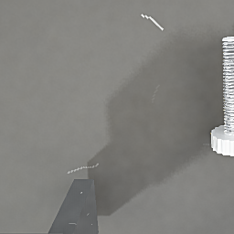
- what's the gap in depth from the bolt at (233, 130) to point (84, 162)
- Point (84, 162) is farther by 2.2 cm.
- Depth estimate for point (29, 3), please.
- 11.6 cm, roughly.
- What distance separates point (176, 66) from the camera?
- The camera is 11.5 cm from point (176, 66).
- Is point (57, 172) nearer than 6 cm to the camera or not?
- nope
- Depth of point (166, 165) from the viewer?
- Around 12.8 cm.
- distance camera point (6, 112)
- Point (6, 112) sits about 12.9 cm away.
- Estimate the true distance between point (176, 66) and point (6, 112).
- Around 5.8 cm, point to point.
